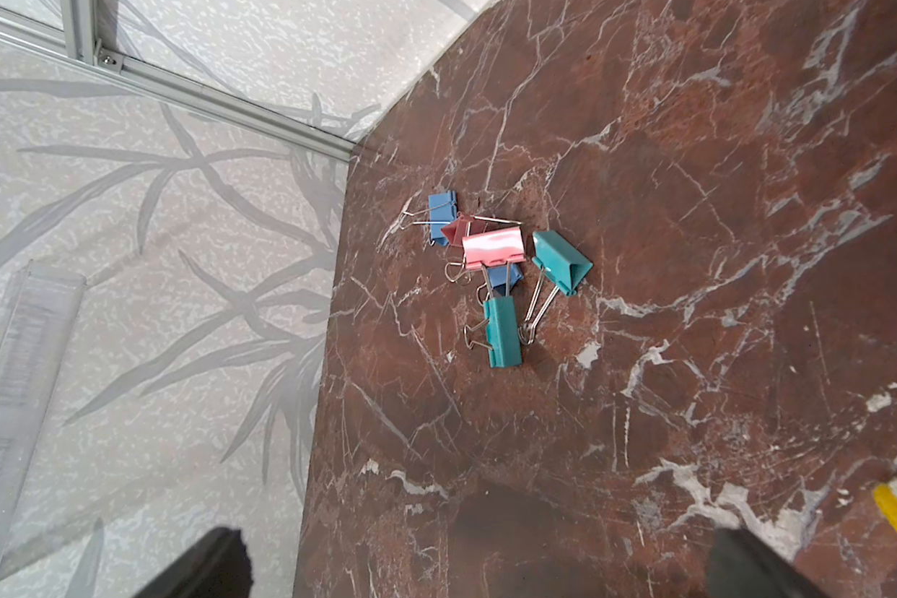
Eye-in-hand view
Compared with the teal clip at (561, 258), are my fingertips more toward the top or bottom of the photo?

bottom

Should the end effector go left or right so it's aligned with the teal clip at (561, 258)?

right

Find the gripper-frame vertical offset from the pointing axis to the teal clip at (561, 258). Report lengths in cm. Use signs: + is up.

-5.9

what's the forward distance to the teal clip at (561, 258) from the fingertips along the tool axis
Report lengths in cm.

24.8

